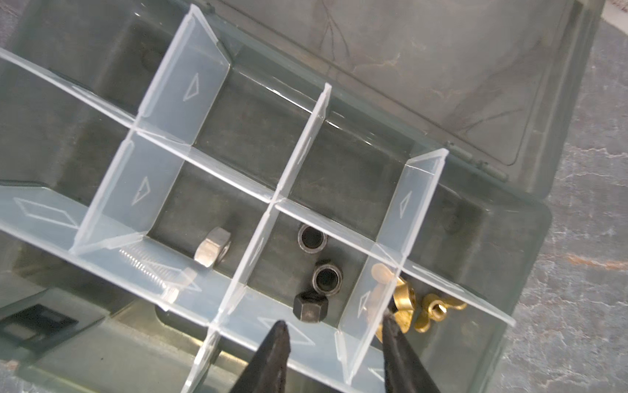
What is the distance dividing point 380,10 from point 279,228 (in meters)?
0.168

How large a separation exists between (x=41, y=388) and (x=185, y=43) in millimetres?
178

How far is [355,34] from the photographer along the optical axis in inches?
7.22

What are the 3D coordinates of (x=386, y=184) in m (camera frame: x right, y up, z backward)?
(0.054, 0.009, -0.181)

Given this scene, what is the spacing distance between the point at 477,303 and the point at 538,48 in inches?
7.67

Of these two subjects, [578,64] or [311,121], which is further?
[578,64]

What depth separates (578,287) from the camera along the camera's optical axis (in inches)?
7.42

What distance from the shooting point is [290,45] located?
0.595 feet

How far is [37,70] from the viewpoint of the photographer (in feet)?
0.418

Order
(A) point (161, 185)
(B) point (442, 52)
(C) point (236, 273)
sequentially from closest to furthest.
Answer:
(C) point (236, 273) < (A) point (161, 185) < (B) point (442, 52)

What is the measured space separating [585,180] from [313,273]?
22.8 centimetres

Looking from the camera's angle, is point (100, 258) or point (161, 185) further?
point (161, 185)

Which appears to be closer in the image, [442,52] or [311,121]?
[311,121]

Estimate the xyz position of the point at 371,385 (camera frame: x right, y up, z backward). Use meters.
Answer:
(0.033, -0.098, -0.137)

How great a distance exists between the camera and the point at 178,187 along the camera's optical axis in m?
0.177

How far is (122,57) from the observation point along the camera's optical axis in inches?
7.04

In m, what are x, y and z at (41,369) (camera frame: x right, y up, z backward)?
(-0.140, -0.083, -0.137)

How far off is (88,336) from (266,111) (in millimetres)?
173

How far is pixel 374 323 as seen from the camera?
12.6 centimetres

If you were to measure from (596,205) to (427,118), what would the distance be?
15.7cm

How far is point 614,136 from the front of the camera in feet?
0.620

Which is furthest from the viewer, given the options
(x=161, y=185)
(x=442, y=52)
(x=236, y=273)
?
(x=442, y=52)

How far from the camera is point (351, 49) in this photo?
0.183 meters
